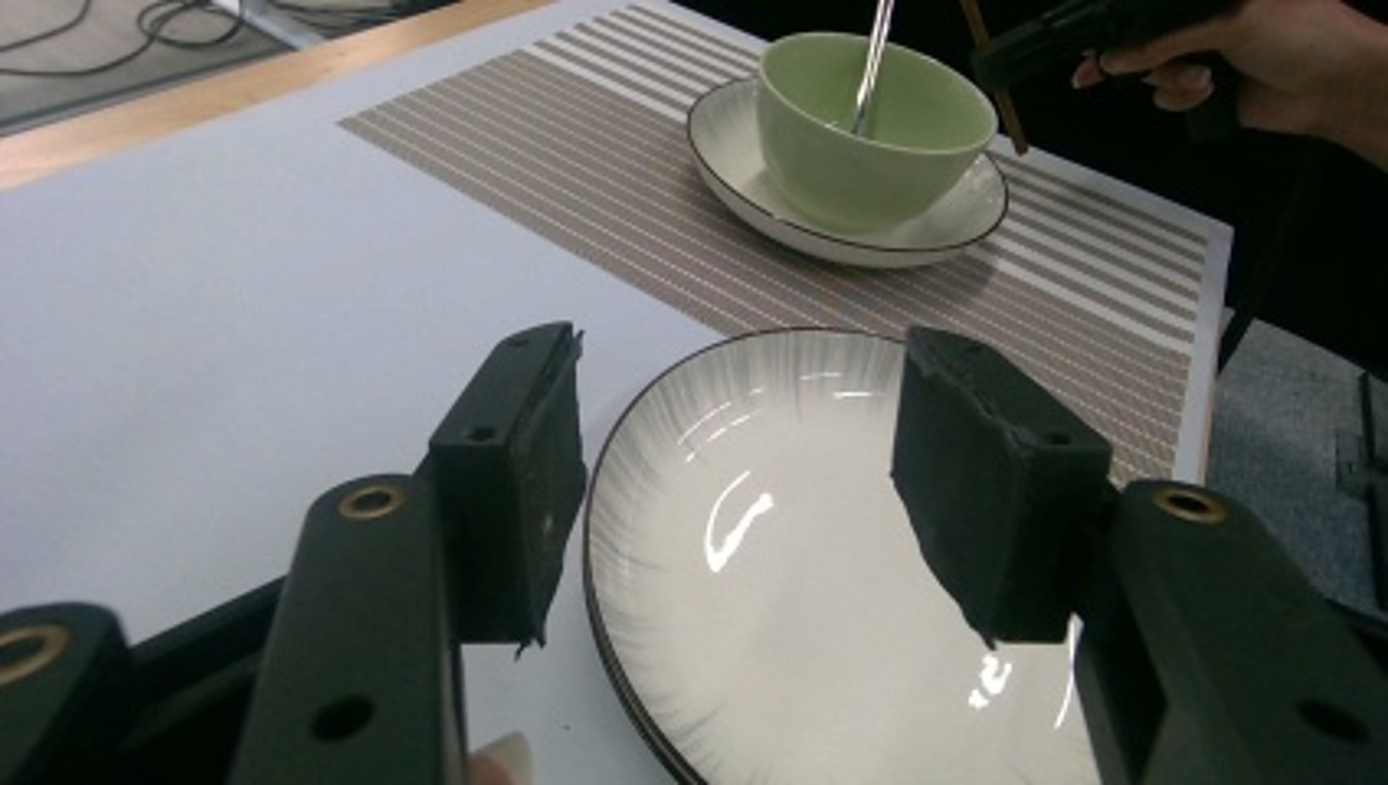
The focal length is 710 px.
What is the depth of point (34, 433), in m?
0.24
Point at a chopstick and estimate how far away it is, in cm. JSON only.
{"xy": [1013, 135], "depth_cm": 44.1}
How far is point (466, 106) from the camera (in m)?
0.42
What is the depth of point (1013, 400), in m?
0.09
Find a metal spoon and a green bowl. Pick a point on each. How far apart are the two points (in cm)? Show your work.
Metal spoon: pixel (865, 89), depth ≈ 39.3 cm
Green bowl: pixel (859, 181), depth ≈ 33.2 cm
Gap in the image plane ≈ 7.1 cm
Depth gap = 39.3 - 33.2 = 6.1 cm
Straight-line distance = √(gap in the image plane² + depth gap²) = √(7.1² + 6.1²) = 9.4 cm
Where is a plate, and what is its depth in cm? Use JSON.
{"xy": [803, 668], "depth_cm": 21.2}
